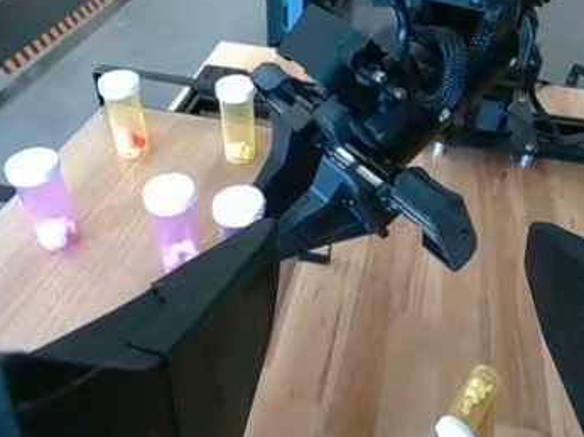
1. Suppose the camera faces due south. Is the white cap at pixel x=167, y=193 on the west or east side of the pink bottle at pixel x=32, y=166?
West.
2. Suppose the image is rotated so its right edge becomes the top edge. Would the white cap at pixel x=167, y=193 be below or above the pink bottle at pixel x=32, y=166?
Above.
